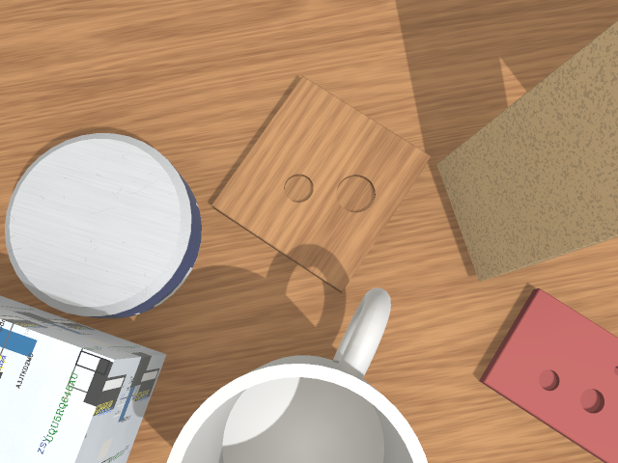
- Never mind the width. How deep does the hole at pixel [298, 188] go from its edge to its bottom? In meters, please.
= 0.004
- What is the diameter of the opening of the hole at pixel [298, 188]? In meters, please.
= 0.015
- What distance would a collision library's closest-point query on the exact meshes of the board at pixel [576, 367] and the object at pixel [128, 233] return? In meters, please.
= 0.149
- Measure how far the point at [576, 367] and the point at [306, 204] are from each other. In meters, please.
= 0.149
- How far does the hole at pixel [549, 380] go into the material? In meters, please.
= 0.004
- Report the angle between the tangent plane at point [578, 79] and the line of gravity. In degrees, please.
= 15
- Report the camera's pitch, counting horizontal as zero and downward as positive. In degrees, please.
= 80
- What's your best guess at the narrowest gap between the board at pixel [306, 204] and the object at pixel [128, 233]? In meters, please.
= 0.007
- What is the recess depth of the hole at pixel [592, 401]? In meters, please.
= 0.005
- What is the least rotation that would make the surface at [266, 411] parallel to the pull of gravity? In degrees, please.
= 90
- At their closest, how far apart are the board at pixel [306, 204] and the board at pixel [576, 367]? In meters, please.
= 0.078
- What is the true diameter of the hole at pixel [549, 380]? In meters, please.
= 0.010
